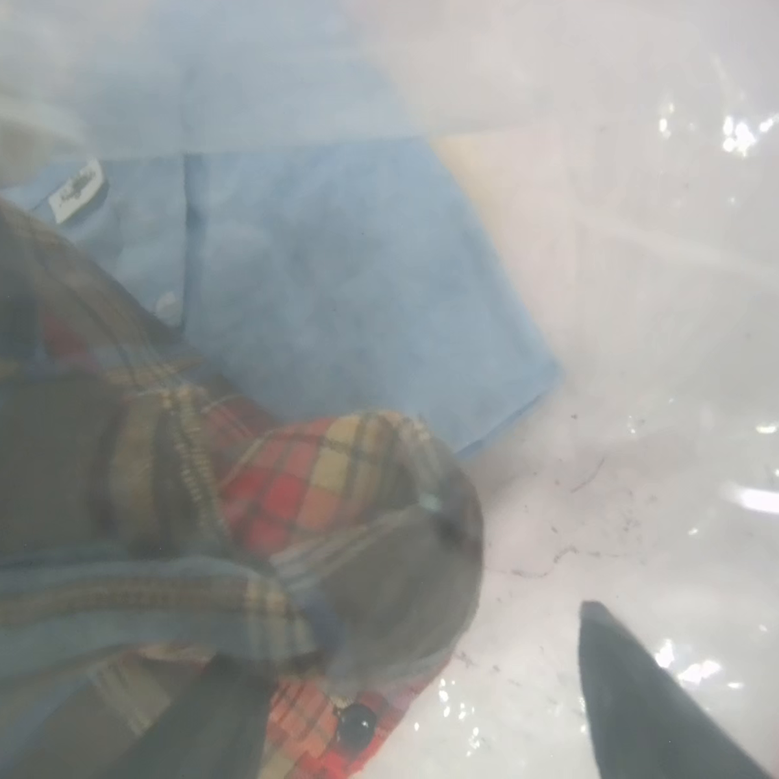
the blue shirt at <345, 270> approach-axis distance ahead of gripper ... 0.108 m.
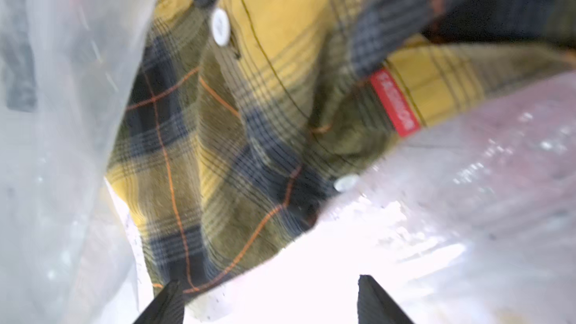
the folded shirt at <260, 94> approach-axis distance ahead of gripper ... 0.031 m.
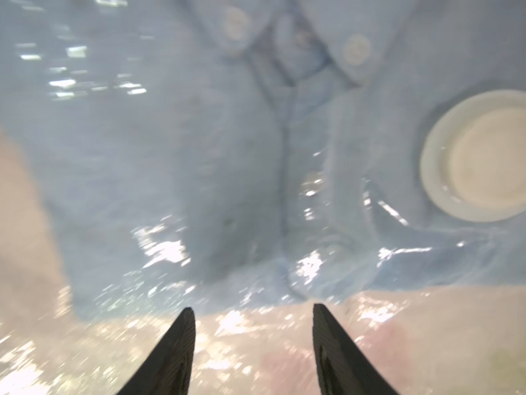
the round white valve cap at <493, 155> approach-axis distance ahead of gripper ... 0.058 m.
